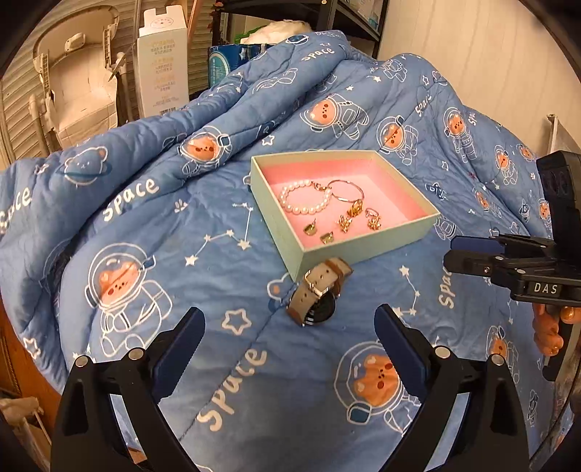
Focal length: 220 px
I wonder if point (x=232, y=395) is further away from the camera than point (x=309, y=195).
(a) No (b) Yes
(a)
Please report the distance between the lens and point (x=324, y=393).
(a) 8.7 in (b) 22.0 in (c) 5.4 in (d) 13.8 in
(c)
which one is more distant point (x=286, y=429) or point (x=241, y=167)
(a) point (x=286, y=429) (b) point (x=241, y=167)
(b)
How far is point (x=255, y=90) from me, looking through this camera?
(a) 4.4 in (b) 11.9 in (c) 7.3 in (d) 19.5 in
(b)
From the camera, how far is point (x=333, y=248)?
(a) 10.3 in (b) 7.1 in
(b)
